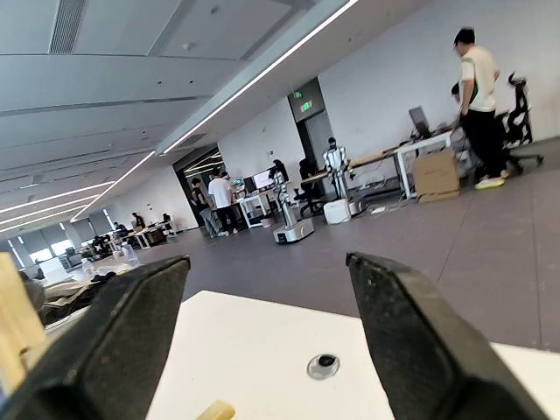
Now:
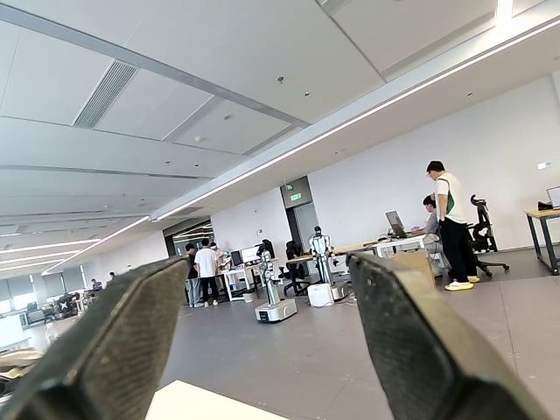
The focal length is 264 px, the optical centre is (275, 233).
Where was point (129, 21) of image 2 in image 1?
out of view
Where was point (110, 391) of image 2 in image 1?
on the gripper
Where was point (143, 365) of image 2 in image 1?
on the gripper
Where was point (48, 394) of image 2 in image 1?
on the gripper
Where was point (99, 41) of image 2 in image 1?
out of view
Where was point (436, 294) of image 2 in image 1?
on the gripper
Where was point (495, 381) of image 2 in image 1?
on the gripper
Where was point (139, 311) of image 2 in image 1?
on the gripper
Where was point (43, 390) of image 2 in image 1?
on the gripper
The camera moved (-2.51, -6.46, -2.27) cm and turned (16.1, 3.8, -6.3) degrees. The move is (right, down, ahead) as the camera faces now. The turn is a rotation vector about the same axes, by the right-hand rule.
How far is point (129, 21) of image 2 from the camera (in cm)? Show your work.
In image 1: out of view, so can't triangulate
Depth by eye: about 157.6 cm
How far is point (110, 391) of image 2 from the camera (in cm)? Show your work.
In image 1: it moves with the camera, so can't triangulate
Depth by eye: about 5.7 cm
